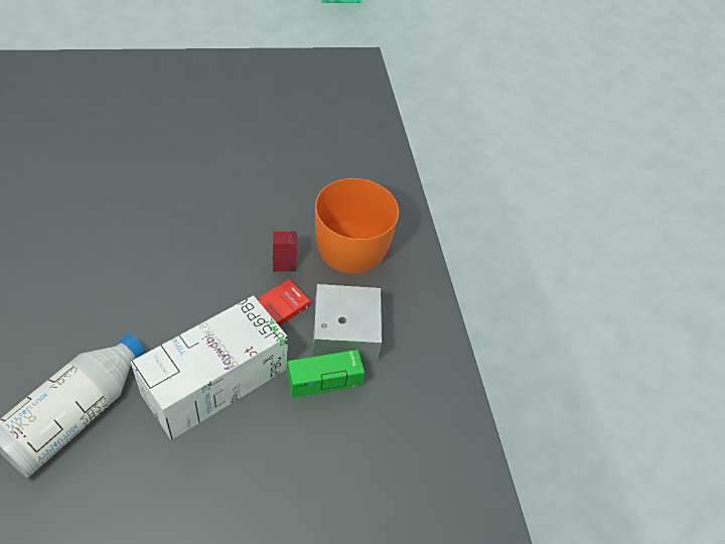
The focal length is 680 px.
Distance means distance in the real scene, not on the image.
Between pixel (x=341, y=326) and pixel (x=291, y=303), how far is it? About 8.8 cm
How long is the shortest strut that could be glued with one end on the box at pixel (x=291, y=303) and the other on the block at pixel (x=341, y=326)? About 0.6 cm
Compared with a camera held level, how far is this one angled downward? About 52°
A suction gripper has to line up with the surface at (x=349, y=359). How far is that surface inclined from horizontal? About 0°
